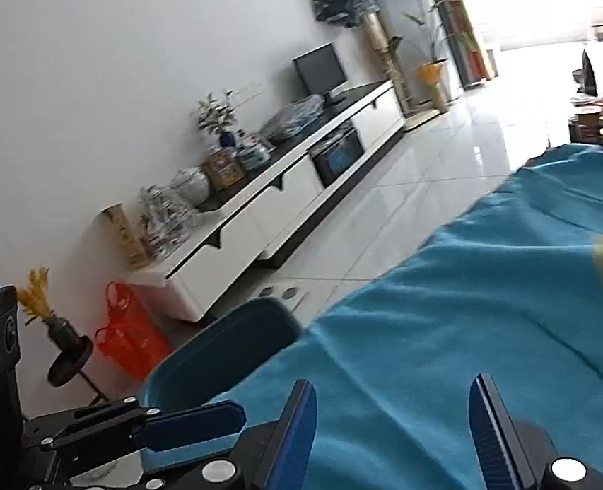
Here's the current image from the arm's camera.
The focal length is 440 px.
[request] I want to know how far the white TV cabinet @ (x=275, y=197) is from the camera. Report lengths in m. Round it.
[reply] 2.0 meters
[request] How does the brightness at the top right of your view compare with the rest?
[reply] Much brighter, overexposed
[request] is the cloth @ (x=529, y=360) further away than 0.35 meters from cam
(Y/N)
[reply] N
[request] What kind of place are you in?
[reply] I am in a home interior that looks like a living room.
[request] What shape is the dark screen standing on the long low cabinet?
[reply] Rectangular
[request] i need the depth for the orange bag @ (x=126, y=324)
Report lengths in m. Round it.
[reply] 1.6 meters
